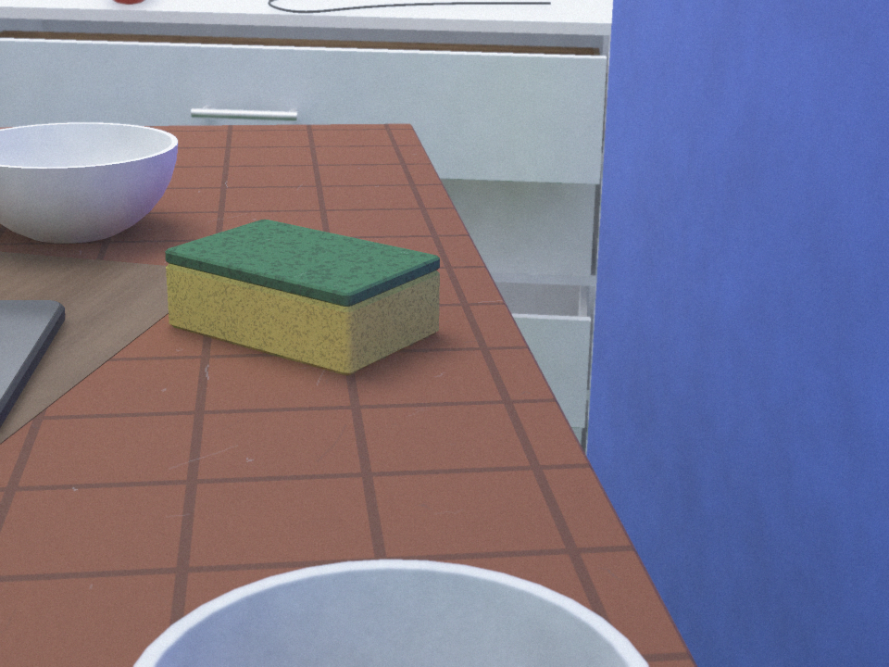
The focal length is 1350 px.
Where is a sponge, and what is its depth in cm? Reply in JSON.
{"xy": [304, 294], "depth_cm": 55.1}
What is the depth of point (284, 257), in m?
0.58
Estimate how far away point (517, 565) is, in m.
0.41
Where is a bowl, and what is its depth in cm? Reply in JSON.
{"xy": [81, 189], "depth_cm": 68.7}
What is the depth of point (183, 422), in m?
0.51
